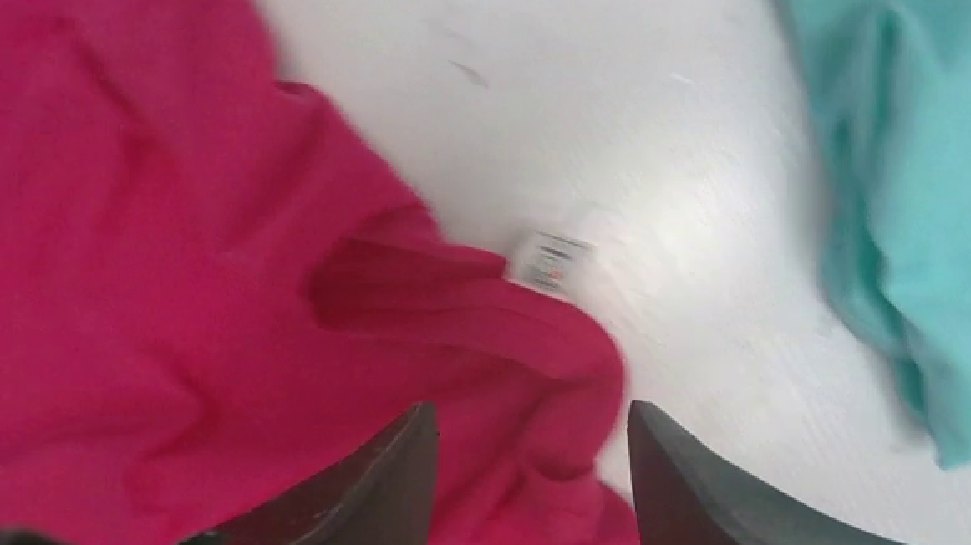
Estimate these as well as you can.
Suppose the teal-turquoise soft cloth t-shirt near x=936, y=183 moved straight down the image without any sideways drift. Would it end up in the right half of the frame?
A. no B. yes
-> B.
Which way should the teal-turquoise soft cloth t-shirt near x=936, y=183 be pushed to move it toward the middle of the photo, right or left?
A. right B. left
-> B.
